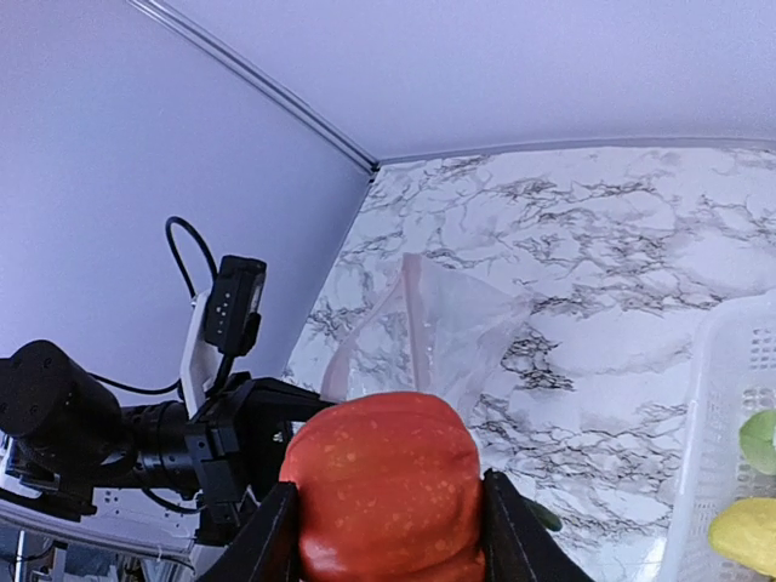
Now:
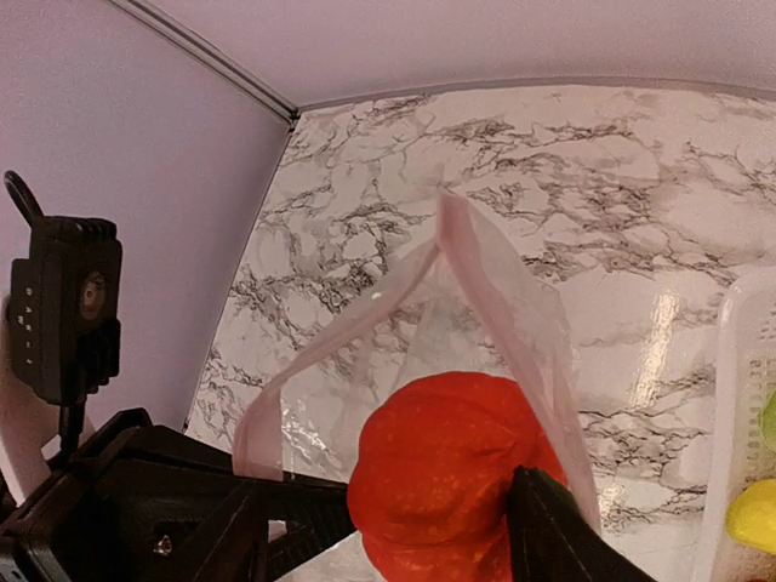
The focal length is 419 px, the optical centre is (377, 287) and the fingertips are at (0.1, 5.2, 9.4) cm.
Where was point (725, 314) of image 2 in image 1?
[701, 338]
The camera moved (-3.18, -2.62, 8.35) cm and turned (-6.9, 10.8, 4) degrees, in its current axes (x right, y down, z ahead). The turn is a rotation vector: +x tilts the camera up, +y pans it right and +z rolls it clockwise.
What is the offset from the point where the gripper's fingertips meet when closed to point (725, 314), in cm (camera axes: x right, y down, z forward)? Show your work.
In image 1: (701, 338)
Lens distortion: too large to triangulate
Estimated depth ≈ 19.8 cm
Right of the camera ≈ 21.7 cm
Down from the camera ≈ 1.7 cm
From the fingertips = (right, down, depth) − fingertips = (21.7, 1.7, 19.8) − (0.1, 5.2, 9.4) = (21.6, -3.5, 10.4) cm
Would closing now pinch that exact spot? no
